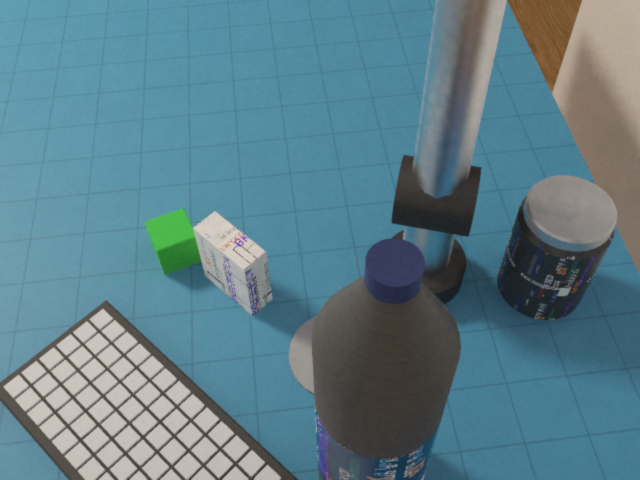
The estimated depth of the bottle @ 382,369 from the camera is 37.6 centimeters.
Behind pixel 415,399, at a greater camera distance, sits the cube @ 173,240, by 31.3 centimeters.
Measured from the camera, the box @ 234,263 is 63.7 centimeters away.
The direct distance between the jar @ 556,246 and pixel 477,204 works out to 18.8 centimeters.
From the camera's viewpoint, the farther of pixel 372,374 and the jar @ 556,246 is the jar @ 556,246.
